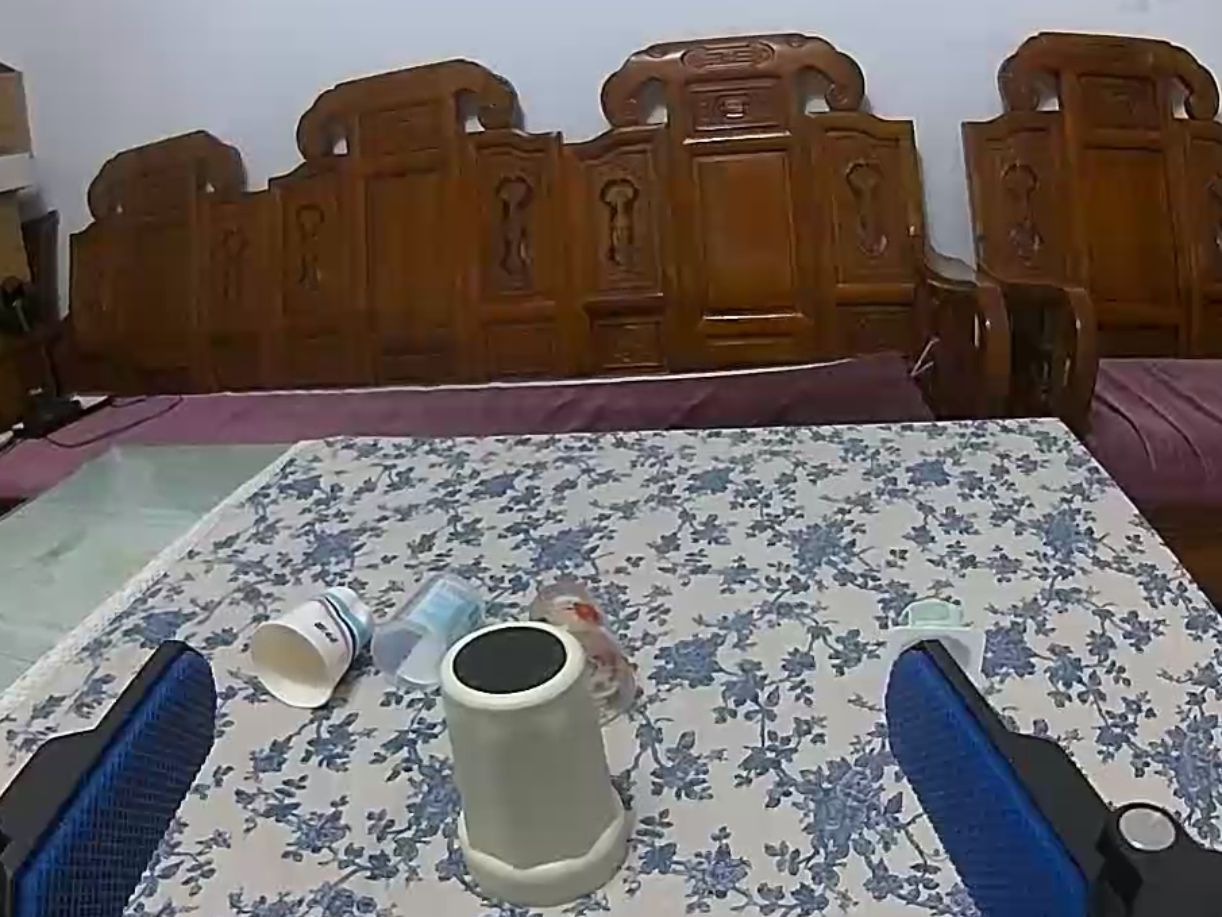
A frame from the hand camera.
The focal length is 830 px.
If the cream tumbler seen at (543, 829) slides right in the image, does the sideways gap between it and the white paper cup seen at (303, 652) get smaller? No
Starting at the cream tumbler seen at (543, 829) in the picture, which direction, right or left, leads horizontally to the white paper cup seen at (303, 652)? Left
